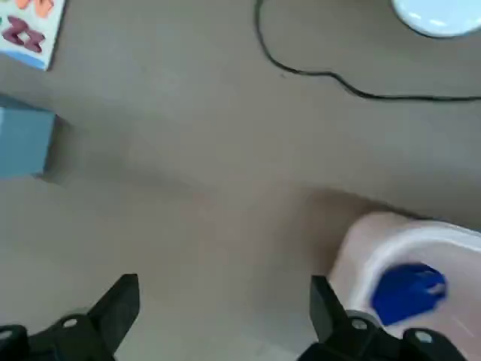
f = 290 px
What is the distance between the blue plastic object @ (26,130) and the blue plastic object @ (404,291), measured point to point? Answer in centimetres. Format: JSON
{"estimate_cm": 53.8}
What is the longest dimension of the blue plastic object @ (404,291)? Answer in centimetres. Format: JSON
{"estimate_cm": 10.2}
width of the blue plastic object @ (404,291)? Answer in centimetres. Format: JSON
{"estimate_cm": 6.8}
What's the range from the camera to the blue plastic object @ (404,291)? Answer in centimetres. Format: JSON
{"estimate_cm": 38.3}
